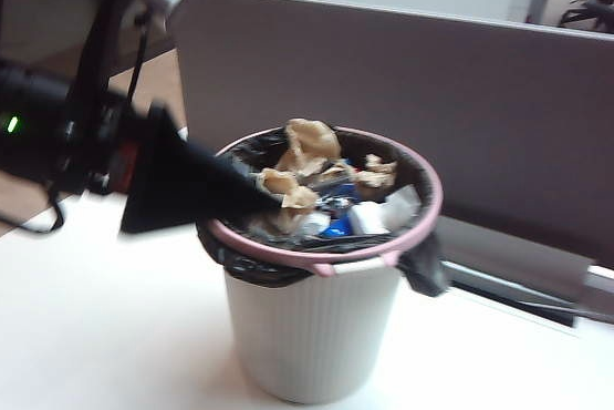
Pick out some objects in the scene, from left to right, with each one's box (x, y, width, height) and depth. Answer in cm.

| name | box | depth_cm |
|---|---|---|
| black trash bag | [197, 224, 253, 73] | 46.3 |
| white trash bin | [208, 127, 235, 276] | 51.8 |
| crumpled brown paper | [275, 119, 66, 59] | 58.1 |
| crumpled brown paper | [319, 160, 37, 22] | 58.0 |
| crumpled brown paper | [353, 154, 44, 47] | 54.8 |

